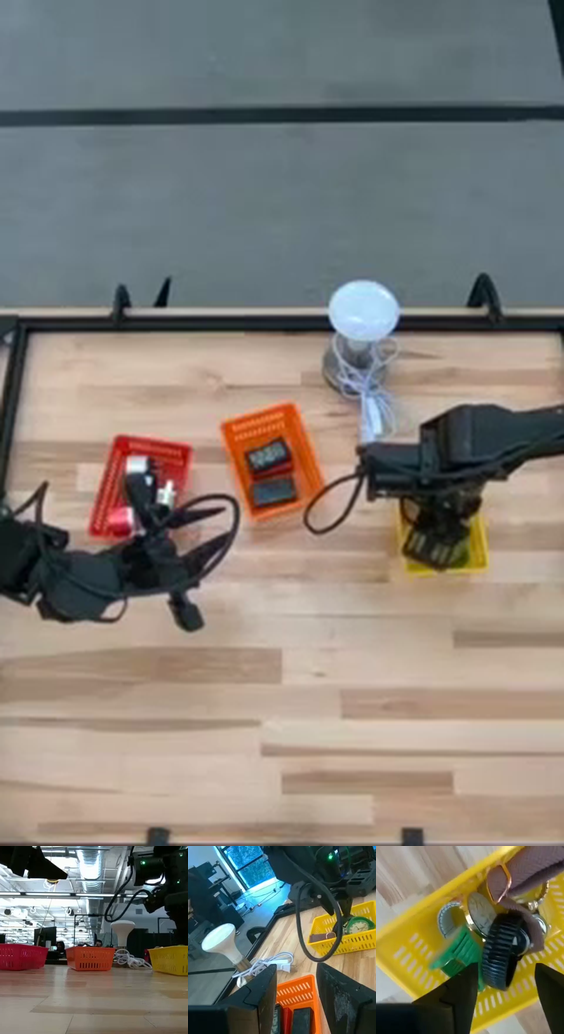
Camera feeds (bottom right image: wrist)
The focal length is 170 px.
Sideways distance, fingertips to the brown strap at 533,867 in cm?
=> right by 1.2 cm
tell me up or down in the wrist image to point at the brown strap at 533,867
=> up
